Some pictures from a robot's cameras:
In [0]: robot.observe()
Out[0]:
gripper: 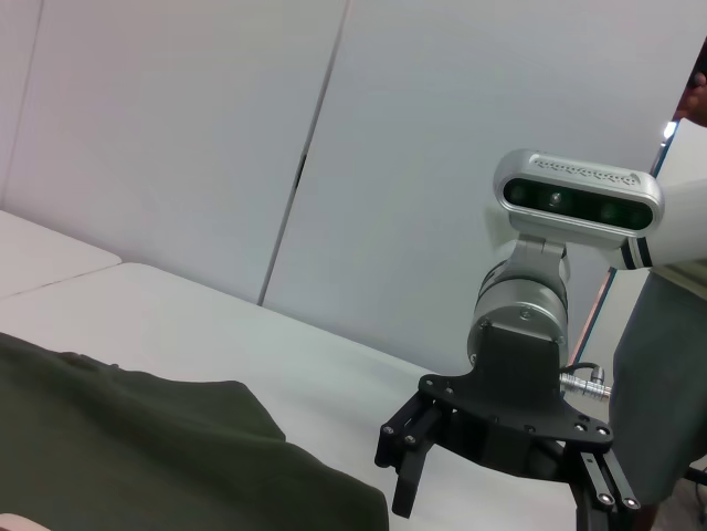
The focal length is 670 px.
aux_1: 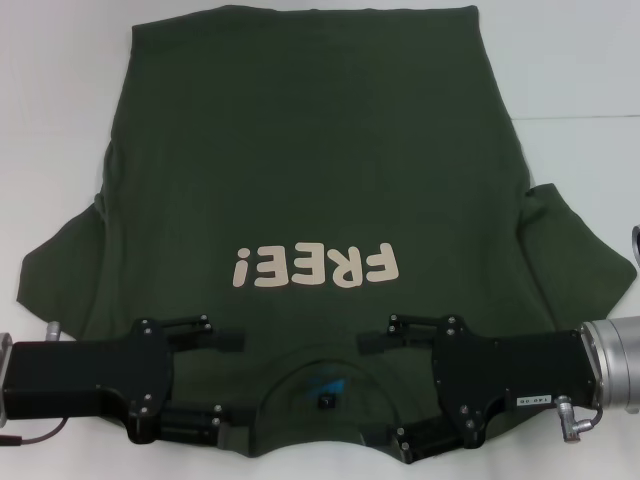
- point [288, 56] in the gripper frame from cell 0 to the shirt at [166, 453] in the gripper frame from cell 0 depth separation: 338 mm
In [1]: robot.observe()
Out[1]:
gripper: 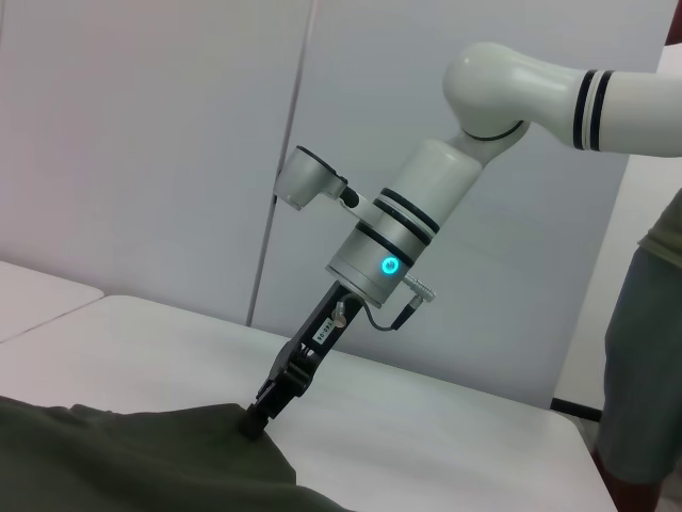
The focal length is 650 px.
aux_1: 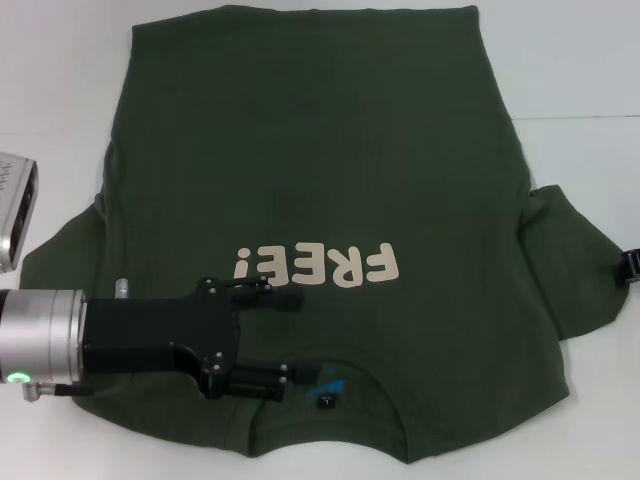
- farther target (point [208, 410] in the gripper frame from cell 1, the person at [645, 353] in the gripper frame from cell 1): The person at [645, 353] in the gripper frame from cell 1
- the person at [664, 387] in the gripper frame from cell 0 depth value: 1065 mm
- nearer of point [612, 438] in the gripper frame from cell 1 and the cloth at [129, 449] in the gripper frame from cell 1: The cloth at [129, 449] in the gripper frame from cell 1
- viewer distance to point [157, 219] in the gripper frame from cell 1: 818 mm
